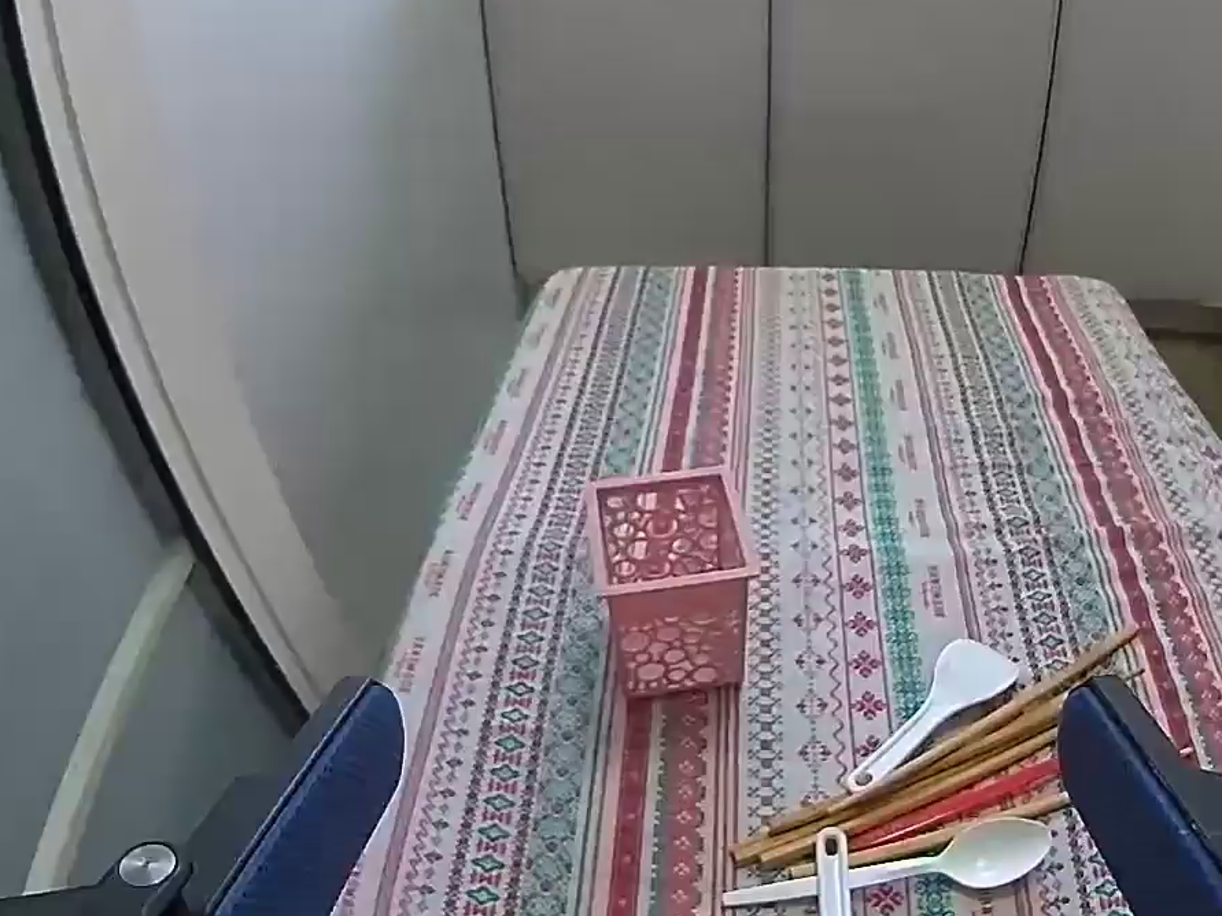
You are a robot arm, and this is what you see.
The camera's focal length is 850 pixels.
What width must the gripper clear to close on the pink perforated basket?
7cm
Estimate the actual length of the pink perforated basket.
12cm
